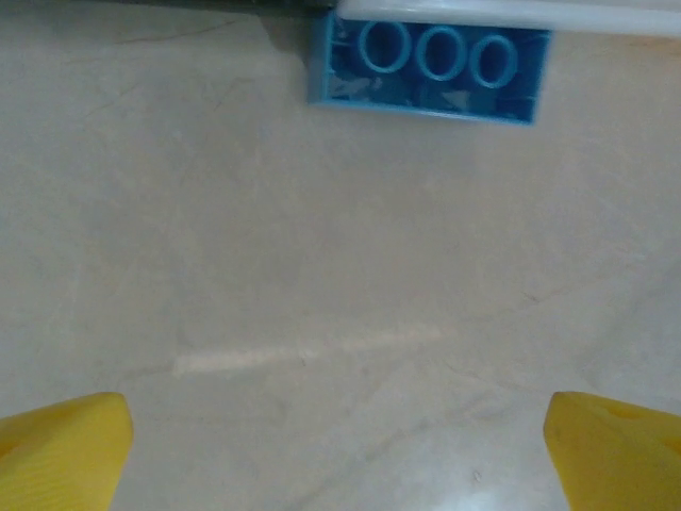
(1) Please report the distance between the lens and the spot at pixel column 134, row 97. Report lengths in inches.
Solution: 4.4
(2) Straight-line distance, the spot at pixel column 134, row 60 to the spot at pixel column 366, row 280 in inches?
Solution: 3.8
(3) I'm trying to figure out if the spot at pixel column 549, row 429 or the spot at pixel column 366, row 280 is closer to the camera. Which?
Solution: spot at pixel column 549, row 429
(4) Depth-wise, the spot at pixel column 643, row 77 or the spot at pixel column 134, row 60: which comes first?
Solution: spot at pixel column 134, row 60
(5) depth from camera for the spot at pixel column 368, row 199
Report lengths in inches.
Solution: 5.5
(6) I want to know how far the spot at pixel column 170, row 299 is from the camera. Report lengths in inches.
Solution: 5.2
